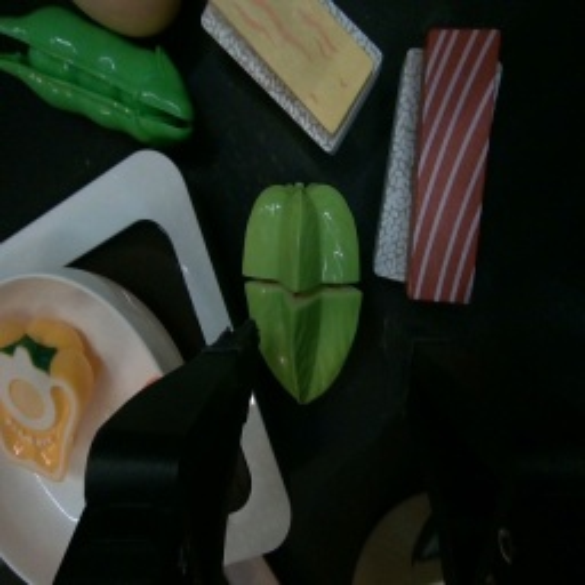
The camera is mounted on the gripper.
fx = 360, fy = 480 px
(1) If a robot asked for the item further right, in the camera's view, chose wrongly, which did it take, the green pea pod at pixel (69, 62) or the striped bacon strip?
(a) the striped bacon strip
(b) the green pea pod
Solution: b
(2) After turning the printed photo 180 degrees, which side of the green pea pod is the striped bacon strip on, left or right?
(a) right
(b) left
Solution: b
